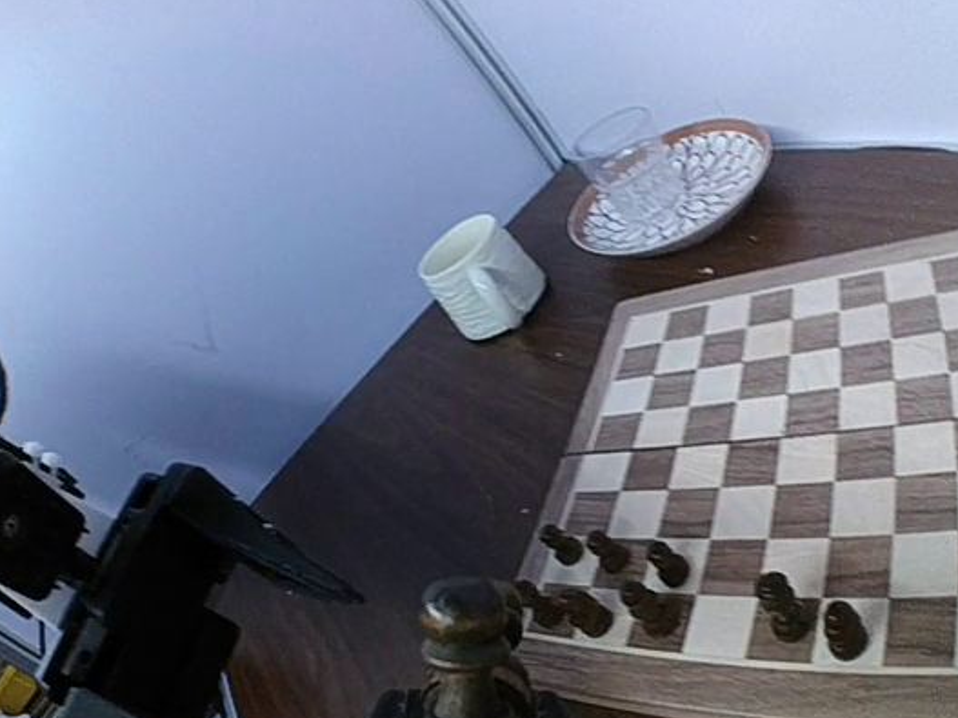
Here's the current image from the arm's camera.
Q1. Let me know the depth of the board located at (811, 422). (Unit: cm) Roughly is fine.
A1. Roughly 28 cm.

Q2. Could you tell me whether the mug located at (477, 269) would fit into a gap 6 cm wide? Answer yes or no.
A2. No

Q3. From the camera's point of view, which is nearer: the patterned plate located at (718, 159) or the dark pawn located at (671, 568)?
A3. The dark pawn is closest.

